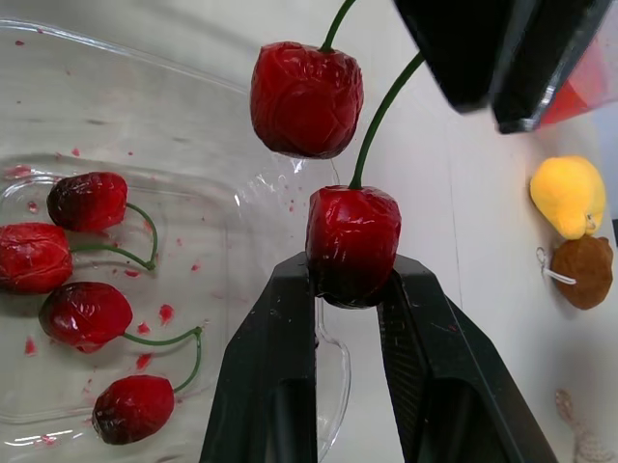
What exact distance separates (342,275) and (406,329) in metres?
0.018

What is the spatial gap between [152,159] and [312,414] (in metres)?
0.169

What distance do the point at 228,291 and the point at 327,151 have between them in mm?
138

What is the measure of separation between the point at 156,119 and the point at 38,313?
0.108 metres

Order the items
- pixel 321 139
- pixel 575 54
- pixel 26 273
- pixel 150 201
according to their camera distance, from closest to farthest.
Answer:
pixel 575 54 < pixel 321 139 < pixel 26 273 < pixel 150 201

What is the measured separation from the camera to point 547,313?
39.0cm

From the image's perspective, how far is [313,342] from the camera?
0.210 feet

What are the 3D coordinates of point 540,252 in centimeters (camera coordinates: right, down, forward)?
(24.8, 2.2, 40.5)

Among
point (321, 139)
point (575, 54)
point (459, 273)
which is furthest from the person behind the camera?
point (459, 273)

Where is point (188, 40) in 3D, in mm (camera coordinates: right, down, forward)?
(-70, -111, 218)

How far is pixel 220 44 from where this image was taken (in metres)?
0.230

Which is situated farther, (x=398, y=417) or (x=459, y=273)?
(x=459, y=273)

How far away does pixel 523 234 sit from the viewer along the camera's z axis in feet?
1.287

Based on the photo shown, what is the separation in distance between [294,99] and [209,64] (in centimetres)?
17.0

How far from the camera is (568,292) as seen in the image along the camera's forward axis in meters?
0.400

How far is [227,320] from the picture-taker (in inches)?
7.85

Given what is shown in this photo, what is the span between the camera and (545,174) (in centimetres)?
39.9

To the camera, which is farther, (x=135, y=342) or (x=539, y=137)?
(x=539, y=137)

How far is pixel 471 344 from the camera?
0.209 ft

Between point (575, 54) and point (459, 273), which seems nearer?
point (575, 54)

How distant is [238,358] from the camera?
0.064m

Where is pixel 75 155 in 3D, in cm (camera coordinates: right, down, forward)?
(-10.8, -3.5, 17.4)

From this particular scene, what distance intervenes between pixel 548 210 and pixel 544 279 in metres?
0.073
